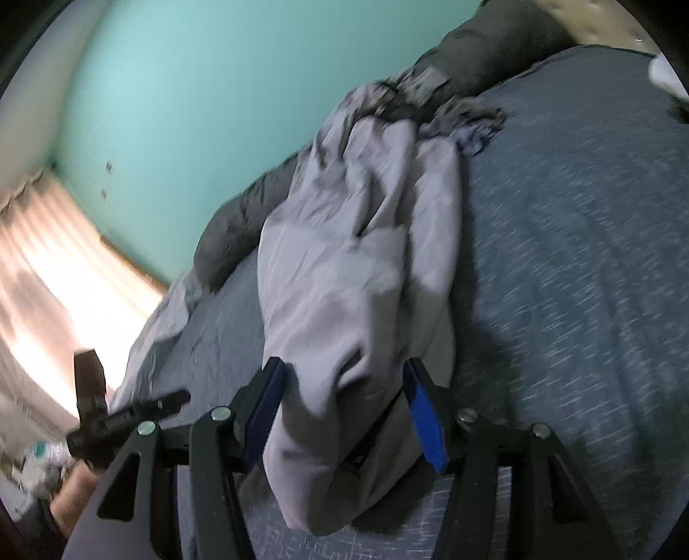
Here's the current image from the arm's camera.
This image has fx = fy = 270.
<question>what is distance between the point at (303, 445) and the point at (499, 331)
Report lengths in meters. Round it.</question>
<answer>0.16 meters.</answer>
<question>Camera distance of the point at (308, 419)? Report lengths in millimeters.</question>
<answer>119 millimeters.</answer>
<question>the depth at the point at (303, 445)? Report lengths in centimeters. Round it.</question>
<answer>12 centimeters.</answer>
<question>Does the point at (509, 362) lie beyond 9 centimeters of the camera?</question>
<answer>Yes.</answer>
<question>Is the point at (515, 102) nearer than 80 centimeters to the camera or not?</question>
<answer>Yes.</answer>
